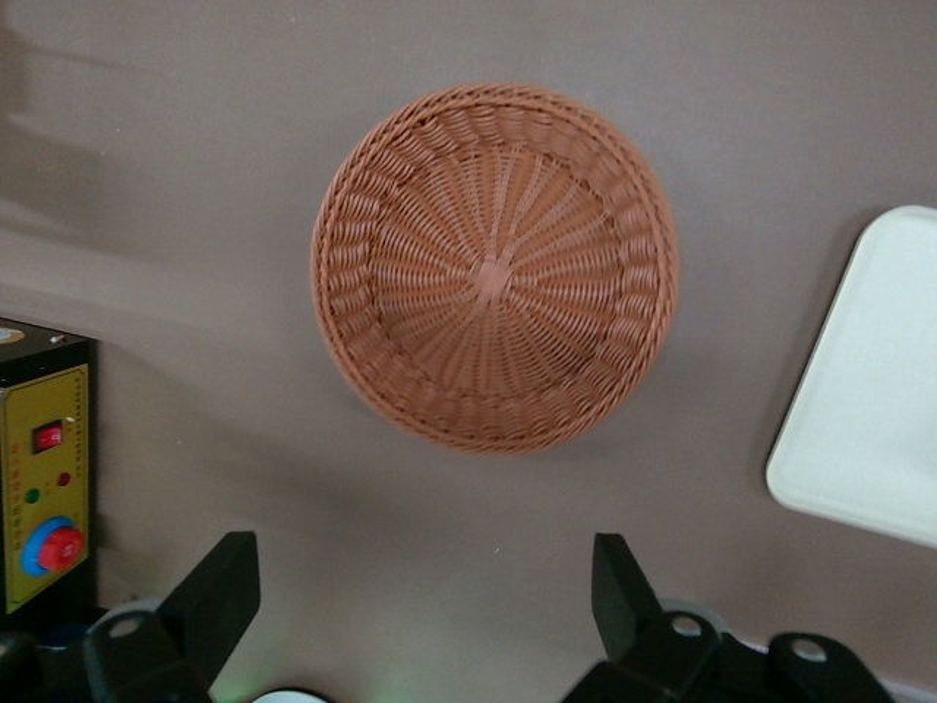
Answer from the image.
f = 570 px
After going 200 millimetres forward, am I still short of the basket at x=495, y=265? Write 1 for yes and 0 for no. 1
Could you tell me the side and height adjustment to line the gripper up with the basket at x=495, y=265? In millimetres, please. 34 millimetres right, 77 millimetres up
